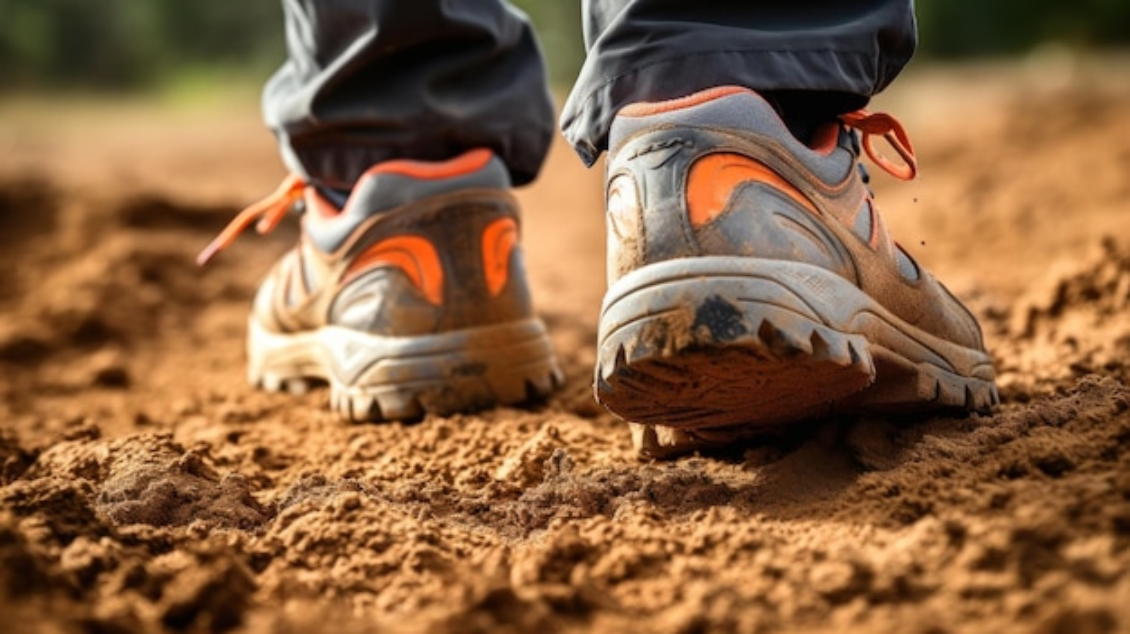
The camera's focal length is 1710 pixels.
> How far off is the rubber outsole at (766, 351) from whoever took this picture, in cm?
67.9
